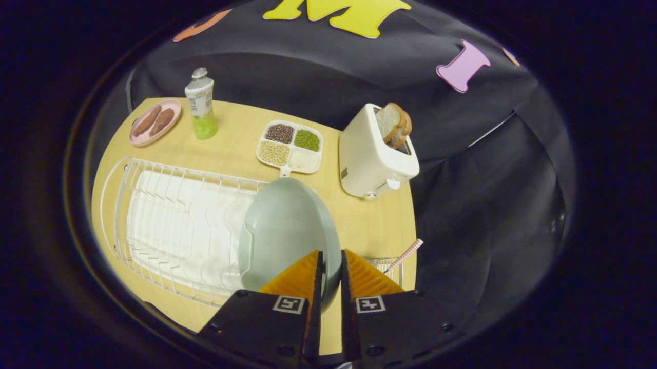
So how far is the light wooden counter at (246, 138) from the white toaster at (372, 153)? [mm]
333 mm
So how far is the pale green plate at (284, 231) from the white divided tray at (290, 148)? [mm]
290 mm
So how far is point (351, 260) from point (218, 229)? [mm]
275 mm
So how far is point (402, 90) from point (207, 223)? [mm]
673 mm
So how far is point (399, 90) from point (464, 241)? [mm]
750 mm
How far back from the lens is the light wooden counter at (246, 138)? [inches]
15.3 in
